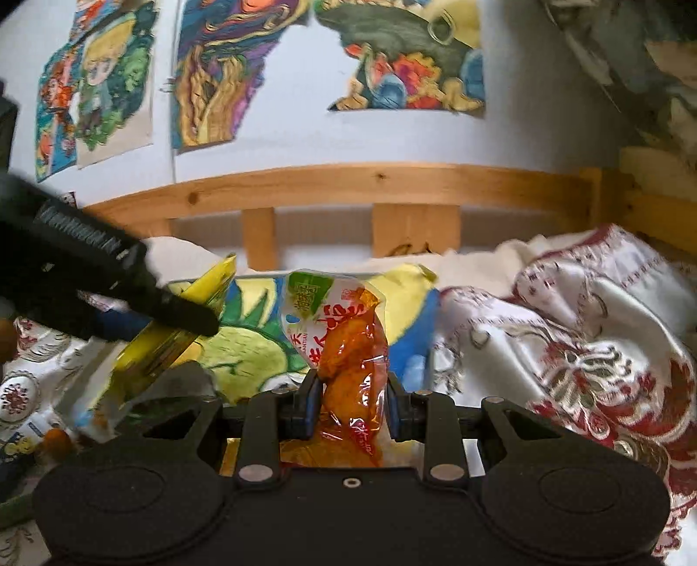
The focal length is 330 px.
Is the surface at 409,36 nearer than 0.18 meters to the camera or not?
No
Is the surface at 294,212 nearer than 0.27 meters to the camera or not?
No
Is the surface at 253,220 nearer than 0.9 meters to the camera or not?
Yes
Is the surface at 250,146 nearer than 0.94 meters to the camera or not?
Yes
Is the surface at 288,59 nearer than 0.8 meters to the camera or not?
Yes
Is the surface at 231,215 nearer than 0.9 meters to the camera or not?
Yes
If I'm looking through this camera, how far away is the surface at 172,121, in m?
0.478
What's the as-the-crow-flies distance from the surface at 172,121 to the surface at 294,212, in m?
0.308
